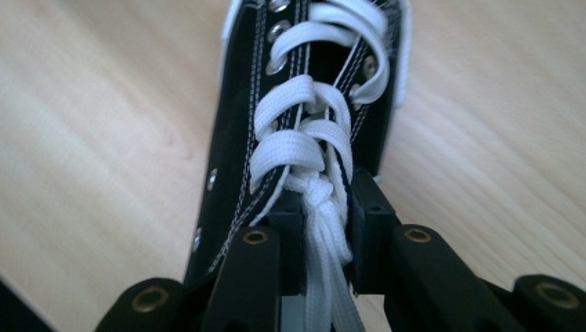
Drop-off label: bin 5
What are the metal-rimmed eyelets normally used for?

They are holes that laces are threaded through.

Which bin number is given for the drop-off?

Bin 5

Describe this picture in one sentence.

A black gripper is at the white laces of a dark canvas shoe resting on a light wood-grain surface.

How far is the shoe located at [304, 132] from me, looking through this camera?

9.3 cm.

